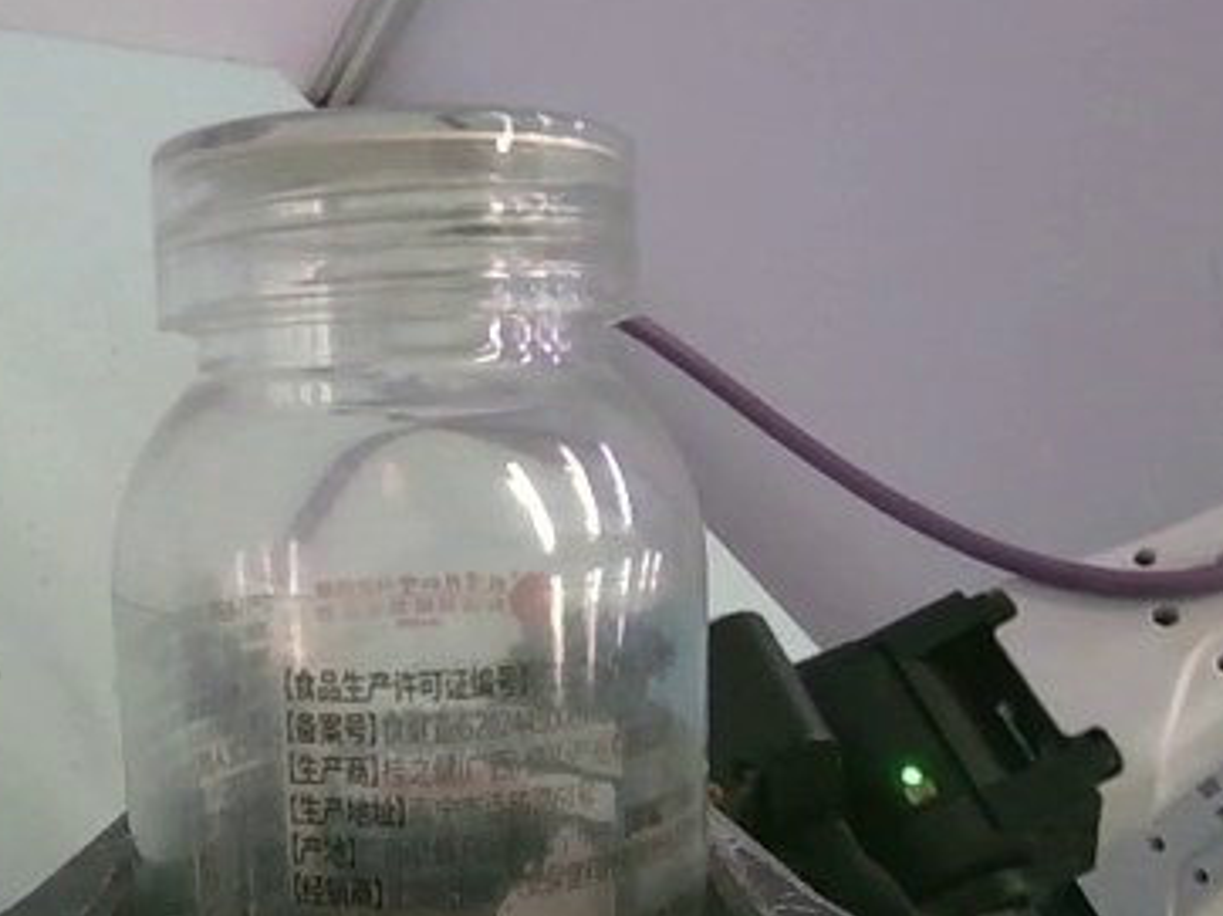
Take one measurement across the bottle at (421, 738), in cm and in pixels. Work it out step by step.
True size ≈ 4.9 cm
Endpoints: (123, 738), (704, 738)
Size in pixels = 704 - 123 = 581 px
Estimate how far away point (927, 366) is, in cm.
82.4
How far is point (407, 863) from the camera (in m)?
0.098
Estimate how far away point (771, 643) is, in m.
0.281
